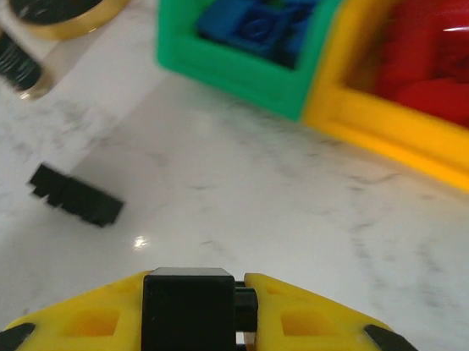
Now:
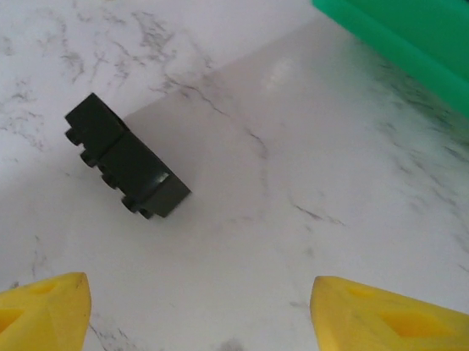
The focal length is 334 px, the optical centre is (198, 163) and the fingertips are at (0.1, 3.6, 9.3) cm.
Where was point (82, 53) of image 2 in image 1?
[27, 141]
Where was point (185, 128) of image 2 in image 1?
[110, 166]
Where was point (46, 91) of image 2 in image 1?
[8, 175]
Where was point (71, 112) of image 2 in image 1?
[30, 180]
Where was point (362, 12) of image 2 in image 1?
[184, 65]
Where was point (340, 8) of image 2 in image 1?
[173, 66]
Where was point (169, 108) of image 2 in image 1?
[96, 156]
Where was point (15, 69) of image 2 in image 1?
out of view
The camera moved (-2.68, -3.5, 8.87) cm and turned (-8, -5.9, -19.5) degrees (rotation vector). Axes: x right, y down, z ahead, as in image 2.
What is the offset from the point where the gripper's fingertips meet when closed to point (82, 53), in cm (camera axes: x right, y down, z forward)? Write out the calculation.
Match in image 1: (27, 141)
Lens distortion: small
With the camera's turn undone = (27, 141) rotated by (8, 5.9, 19.5) degrees = (88, 46)
Parallax in y = 46 - 53 = -7 px, too small to triangulate
Depth ~ 21.8 cm
Right of the camera = (x - centre x) * depth / focal length = (82 - 198) * 21.8 / 334 = -7.6 cm
Down from the camera = (y - centre y) * depth / focal length = (53 - 163) * 21.8 / 334 = -7.2 cm
Offset = (right, down, depth) - fingertips = (-7.6, -7.2, 21.8) - (0.1, 3.6, 9.3) = (-7.7, -10.8, 12.5) cm
Would closing now pinch that exact spot? no
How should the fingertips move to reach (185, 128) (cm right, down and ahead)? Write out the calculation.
Match in image 1: (110, 166)
Lens distortion: small
With the camera's turn undone = (110, 166) rotated by (8, 5.9, 19.5) degrees = (156, 97)
Parallax in y = 97 - 128 = -31 px
Pixels from centre = 97 - 163 = -66 px
Depth = (focal length * move down - pixels from centre * move ahead) / parallax = (334 * (-3.5) - (-66) * 8.87) / (-31) = (-1169 - (-585.42)) / (-31) = -583.58 / (-31) = 18.8 cm
Right of the camera = (x - centre x) * depth / focal length = (185 - 198) * 18.8 / 334 = -0.7 cm
Down from the camera = (y - centre y) * depth / focal length = (128 - 163) * 18.8 / 334 = -2.0 cm
Offset = (right, down, depth) - fingertips = (-0.7, -2.0, 18.8) - (0.1, 3.6, 9.3) = (-0.8, -5.6, 9.5) cm
Would closing now pinch that exact spot? no
